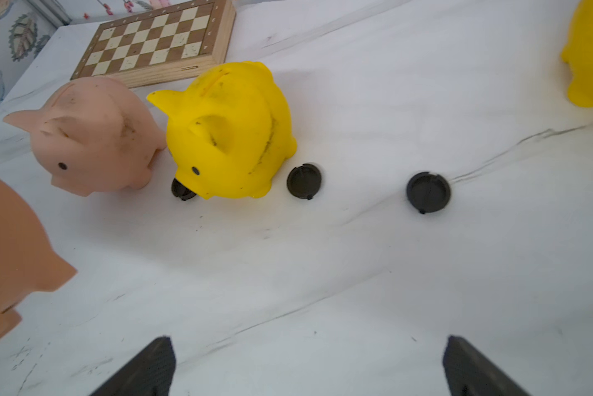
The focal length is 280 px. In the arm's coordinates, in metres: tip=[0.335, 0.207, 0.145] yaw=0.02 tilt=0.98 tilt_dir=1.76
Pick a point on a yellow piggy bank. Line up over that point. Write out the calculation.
Yellow piggy bank: pixel (231, 142)
Where the gripper would land: (351, 358)
Offset right in the picture ≈ -0.069 m
Offset up in the picture ≈ 0.130 m
Picture right, in the arm's axes = (cos(yaw), sin(yaw)) = (cos(0.02), sin(0.02)) = (1.000, 0.020)
Picture up, in the arm's axes = (-sin(yaw), cos(yaw)) = (-0.020, 1.000)
Move = offset right × picture right + offset up × picture up = -0.069 × (1.000, 0.020) + 0.130 × (-0.020, 1.000) = (-0.072, 0.129) m
Goal = tip + move = (0.335, 0.207) + (-0.072, 0.129) = (0.263, 0.336) m
Distance to move = √((-0.072)² + 0.129²) = 0.148 m
Lined up to begin with (within 0.02 m)? 0.148 ≥ 0.02, so no
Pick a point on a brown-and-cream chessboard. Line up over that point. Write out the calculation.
Brown-and-cream chessboard: pixel (161, 45)
Where the gripper would land: (351, 358)
Offset right in the picture ≈ -0.238 m
Offset up in the picture ≈ 0.364 m
Picture right, in the arm's axes = (cos(yaw), sin(yaw)) = (cos(0.02), sin(0.02)) = (1.000, 0.020)
Picture up, in the arm's axes = (-sin(yaw), cos(yaw)) = (-0.020, 1.000)
Move = offset right × picture right + offset up × picture up = -0.238 × (1.000, 0.020) + 0.364 × (-0.020, 1.000) = (-0.245, 0.359) m
Goal = tip + move = (0.335, 0.207) + (-0.245, 0.359) = (0.090, 0.566) m
Distance to move = √((-0.245)² + 0.359²) = 0.435 m
Lined up to begin with (within 0.02 m)? 0.435 ≥ 0.02, so no
